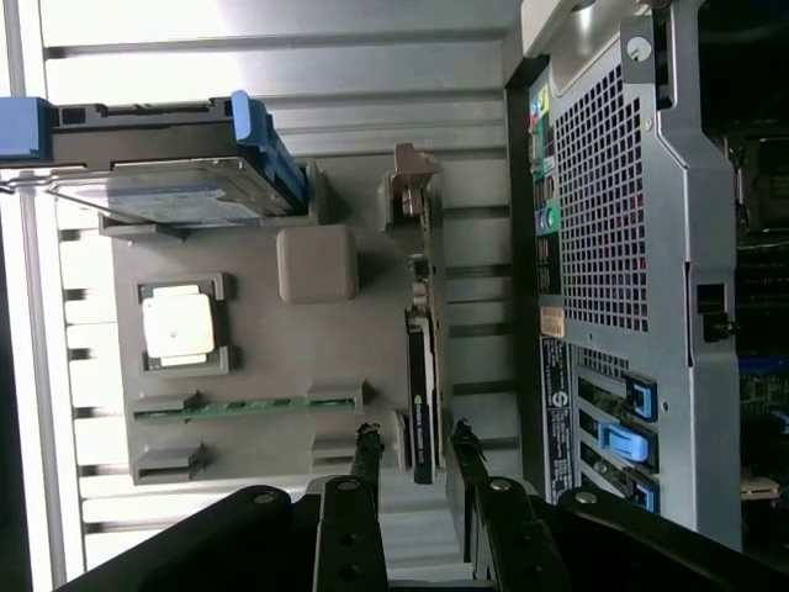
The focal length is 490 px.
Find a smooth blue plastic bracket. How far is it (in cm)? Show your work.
Pixel: (614, 438)
Endpoints: (598, 431), (648, 452)
Size in pixels = √((648 - 598)² + (452 - 431)²) = 54 px
Actual size ≈ 2.3 cm
Distance from the camera = focal length · actual size / size in pixels = 490 · 2.3 / 54 = 20.9 cm
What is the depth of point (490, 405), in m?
0.333
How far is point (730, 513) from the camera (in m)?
0.166
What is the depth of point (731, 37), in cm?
30.7
